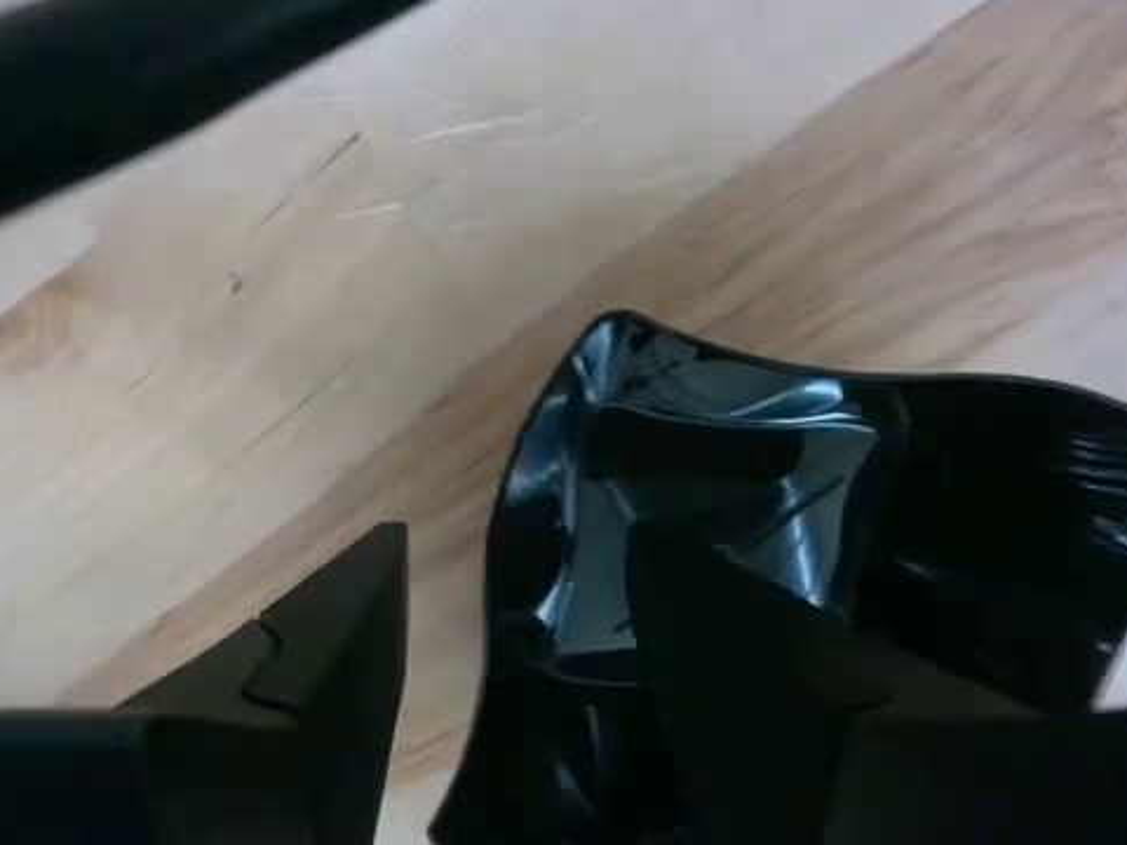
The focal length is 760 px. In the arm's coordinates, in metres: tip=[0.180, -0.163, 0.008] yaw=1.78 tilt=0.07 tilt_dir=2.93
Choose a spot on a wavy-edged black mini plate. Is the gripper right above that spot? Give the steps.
Wavy-edged black mini plate: at (961, 505)
Spot straight below the gripper: (523, 563)
Offset right in the image ≈ 0.060 m
Offset up in the image ≈ 0.010 m
Image right, in the arm's axes = (cos(yaw), sin(yaw)) = (cos(1.78), sin(1.78)) = (-0.208, 0.978)
Image up, in the arm's axes = (-sin(yaw), cos(yaw)) = (-0.978, -0.208)
Move = offset right × image right + offset up × image up = 0.060 × (-0.208, 0.978) + 0.010 × (-0.978, -0.208) = (-0.022, 0.057) m
New position = tip + move = (0.180, -0.163) + (-0.022, 0.057) = (0.158, -0.106) m
Length of the move = √((-0.022)² + 0.057²) = 0.061 m
Lined up (within 0.02 m)? 0.061 ≥ 0.02, so no
